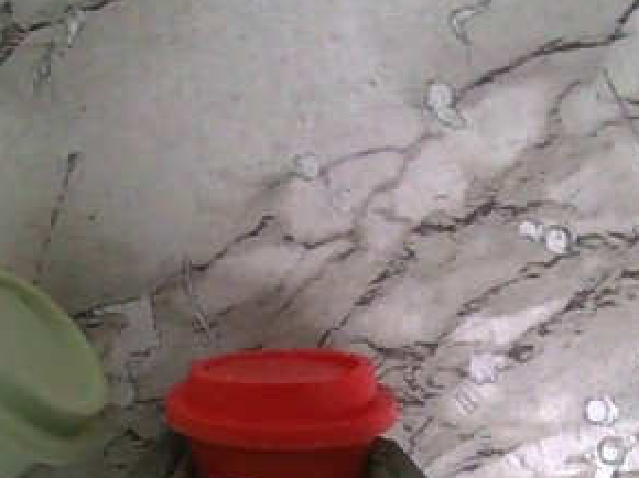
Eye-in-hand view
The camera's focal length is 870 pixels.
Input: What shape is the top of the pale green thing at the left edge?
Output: Round
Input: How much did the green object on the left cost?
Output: The photo can't tell me what it cost.
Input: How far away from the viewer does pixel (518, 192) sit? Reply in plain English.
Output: 161 mm from the camera.
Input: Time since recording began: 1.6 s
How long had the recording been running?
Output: 1.6 s
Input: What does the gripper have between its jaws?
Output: A red object with a rimmed top
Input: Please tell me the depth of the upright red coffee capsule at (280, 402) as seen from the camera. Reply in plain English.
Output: About 123 mm.
